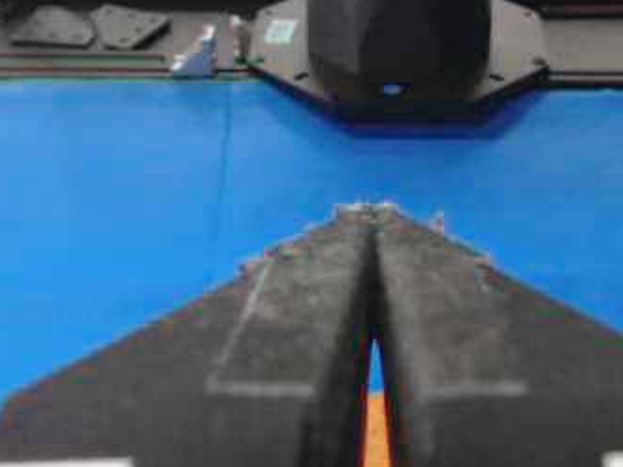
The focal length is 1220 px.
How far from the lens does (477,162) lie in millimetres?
717

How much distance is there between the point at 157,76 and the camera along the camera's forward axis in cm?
81.9

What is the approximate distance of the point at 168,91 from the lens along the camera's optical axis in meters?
0.802

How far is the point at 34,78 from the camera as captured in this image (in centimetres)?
82.1

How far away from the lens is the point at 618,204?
678mm

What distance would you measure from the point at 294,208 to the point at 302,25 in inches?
7.09

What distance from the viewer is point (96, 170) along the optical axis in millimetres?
722

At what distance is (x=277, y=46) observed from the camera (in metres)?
0.796

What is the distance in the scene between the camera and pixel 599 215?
0.669 m

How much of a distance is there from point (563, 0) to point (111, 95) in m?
0.329

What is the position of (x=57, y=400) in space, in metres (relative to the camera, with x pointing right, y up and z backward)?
(-0.018, -0.012, -0.087)

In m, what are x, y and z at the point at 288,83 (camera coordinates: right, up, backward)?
(-0.014, 0.093, -0.761)

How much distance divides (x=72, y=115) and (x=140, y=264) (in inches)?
6.84

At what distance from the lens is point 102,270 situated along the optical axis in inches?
25.15

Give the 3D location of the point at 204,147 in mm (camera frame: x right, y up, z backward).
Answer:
(-64, 52, -740)
